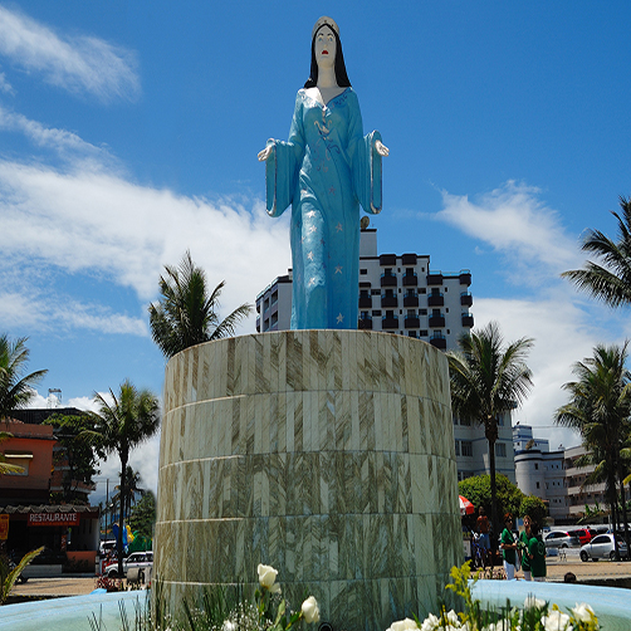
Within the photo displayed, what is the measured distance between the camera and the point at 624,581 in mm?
14423

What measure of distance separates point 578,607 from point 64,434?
50.0 m

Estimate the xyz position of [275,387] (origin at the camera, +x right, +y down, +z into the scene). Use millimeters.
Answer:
(-402, 734, 6937)

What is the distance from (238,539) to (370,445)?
1.58m

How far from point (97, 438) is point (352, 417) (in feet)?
86.4

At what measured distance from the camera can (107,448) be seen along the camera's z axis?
3100 cm

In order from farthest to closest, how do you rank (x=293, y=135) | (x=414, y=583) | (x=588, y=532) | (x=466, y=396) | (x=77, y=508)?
(x=588, y=532) > (x=77, y=508) > (x=466, y=396) > (x=293, y=135) > (x=414, y=583)

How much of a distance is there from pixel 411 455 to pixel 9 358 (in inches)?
1056

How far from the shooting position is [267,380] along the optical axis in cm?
698

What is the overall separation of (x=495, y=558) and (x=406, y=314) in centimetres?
3920

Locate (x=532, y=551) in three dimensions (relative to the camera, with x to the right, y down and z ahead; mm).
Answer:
(4049, 4404, 12780)

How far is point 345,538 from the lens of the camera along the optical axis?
21.3 feet

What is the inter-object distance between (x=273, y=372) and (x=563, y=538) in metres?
39.0

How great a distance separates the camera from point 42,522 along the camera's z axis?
32970 mm

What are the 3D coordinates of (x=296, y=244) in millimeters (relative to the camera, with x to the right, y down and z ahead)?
(-276, -1000, 9700)

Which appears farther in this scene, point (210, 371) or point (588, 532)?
point (588, 532)

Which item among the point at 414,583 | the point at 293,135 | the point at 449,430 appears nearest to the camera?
the point at 414,583

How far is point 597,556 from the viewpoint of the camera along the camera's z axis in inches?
1237

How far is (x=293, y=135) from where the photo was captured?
32.8ft

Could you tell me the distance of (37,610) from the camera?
9422 mm

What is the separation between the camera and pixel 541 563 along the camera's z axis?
12941 millimetres

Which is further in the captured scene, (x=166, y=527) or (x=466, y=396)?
(x=466, y=396)

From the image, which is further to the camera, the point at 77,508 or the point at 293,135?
the point at 77,508
